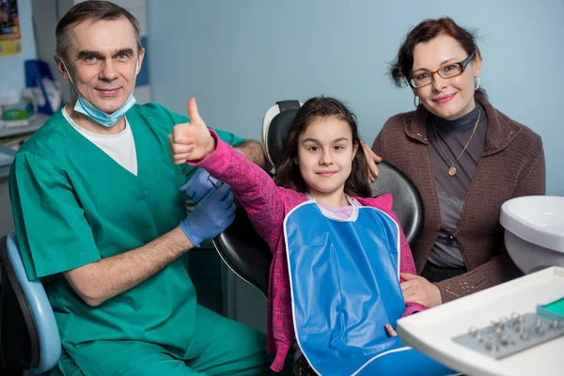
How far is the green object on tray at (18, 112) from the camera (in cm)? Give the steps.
Edges: (2, 113), (34, 112)
Actual size ≈ 14.7 cm
Apparent size = sqrt((34 - 2)^2 + (113 - 112)^2) = 32 px
Focal length ≈ 640 px
Depth = focal length * actual size / apparent size = 640 * 14.7 / 32 = 294.0 cm
